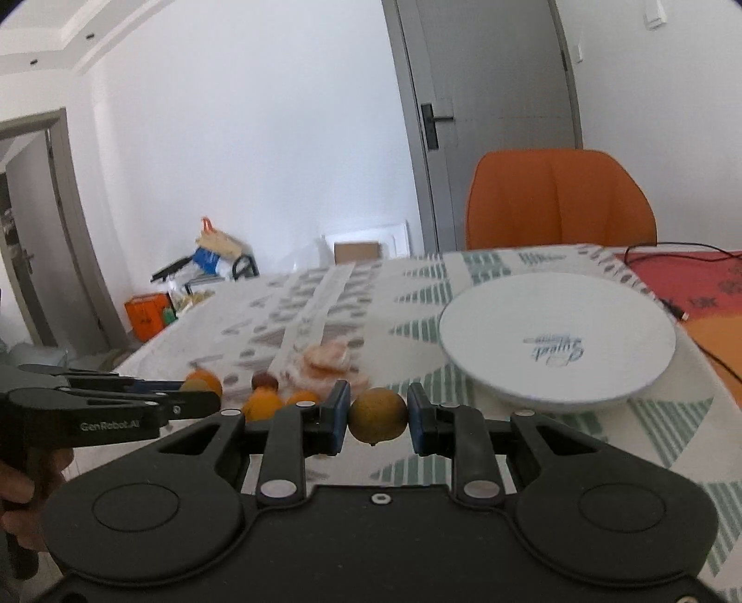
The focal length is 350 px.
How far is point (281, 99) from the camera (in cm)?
154.2
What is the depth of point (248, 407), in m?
0.23
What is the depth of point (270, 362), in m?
0.35
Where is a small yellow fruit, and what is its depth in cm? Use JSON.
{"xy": [377, 415], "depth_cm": 11.4}
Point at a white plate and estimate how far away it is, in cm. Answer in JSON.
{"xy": [555, 342], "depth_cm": 28.0}
